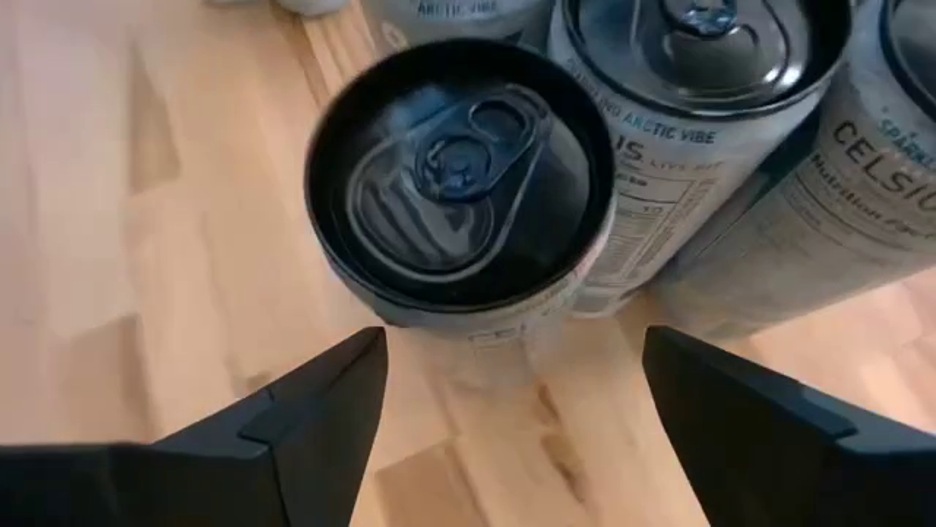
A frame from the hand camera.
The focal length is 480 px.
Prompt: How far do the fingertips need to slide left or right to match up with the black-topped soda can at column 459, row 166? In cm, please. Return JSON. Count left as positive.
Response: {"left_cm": 1.4}

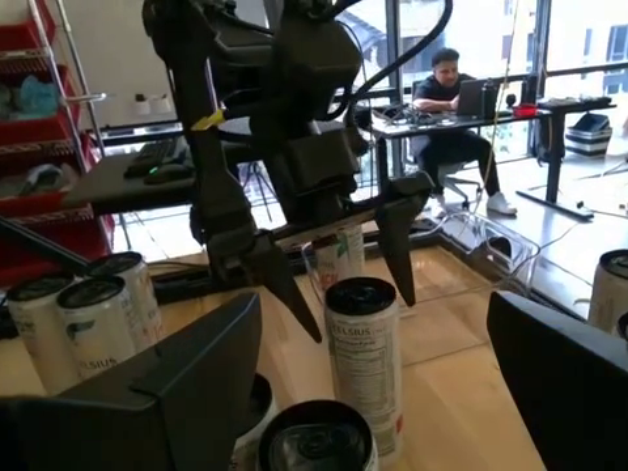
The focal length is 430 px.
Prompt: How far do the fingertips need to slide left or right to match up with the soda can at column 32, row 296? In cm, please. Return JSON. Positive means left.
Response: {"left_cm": 27.9}

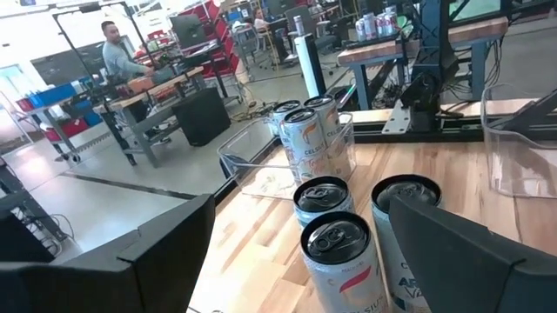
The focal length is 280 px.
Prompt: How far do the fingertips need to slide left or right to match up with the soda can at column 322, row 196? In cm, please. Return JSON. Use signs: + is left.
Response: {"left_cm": -2.9}

